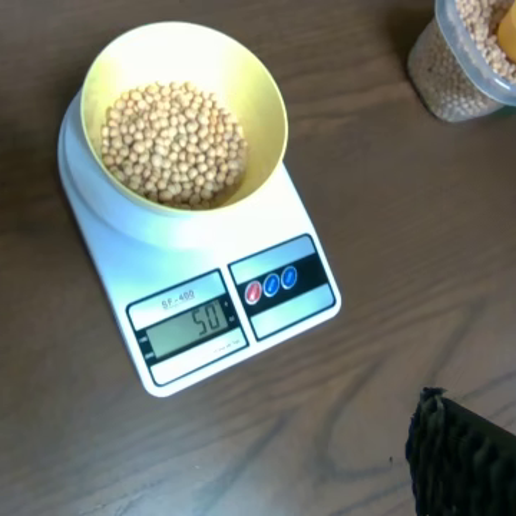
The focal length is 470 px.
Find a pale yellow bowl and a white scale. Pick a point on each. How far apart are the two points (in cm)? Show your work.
Pale yellow bowl: at (169, 50), depth ≈ 28.7 cm
White scale: at (221, 285), depth ≈ 30.7 cm
Offset across the image ≈ 15.0 cm
Depth offset = 30.7 - 28.7 = 2.0 cm
Straight-line distance = sqrt(offset across the image^2 + depth offset^2) = sqrt(15.0^2 + 2.0^2) = 15.1 cm
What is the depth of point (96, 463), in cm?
28.4
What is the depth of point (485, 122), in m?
0.426
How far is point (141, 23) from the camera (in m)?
0.367
